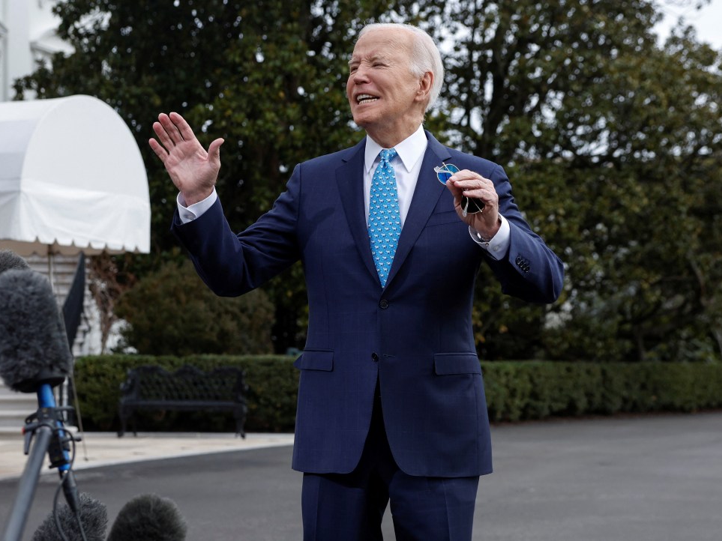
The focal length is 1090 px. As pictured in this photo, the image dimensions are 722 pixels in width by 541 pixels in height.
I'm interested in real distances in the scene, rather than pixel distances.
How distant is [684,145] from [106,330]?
12.3 metres

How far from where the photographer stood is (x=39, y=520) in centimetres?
799

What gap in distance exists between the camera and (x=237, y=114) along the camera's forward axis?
1835cm

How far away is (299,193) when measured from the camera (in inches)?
128

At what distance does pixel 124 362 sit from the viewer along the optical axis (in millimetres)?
16342

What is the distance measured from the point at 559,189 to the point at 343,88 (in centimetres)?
450

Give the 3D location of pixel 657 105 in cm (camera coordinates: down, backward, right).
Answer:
(-316, -2082, 567)

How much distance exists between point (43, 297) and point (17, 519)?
0.40m

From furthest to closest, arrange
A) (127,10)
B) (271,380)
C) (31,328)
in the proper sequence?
(127,10) → (271,380) → (31,328)

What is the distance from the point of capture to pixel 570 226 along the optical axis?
64.6 feet

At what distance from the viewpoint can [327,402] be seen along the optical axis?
2.98 m

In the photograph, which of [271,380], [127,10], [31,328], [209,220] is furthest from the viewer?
[127,10]

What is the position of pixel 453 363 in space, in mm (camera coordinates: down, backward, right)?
(255, -2978, 254)

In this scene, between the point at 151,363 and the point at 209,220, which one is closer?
the point at 209,220

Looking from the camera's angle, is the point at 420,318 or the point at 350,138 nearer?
the point at 420,318

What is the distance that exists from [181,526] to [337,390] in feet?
2.24

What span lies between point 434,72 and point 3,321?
1635 millimetres

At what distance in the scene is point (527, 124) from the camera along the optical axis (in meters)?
19.8

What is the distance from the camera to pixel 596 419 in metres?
22.8

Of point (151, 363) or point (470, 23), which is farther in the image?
point (470, 23)

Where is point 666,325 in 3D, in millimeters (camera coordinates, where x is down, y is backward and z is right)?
(1348, -26691, 7484)

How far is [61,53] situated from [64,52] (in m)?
0.44

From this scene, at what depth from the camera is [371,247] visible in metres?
3.06
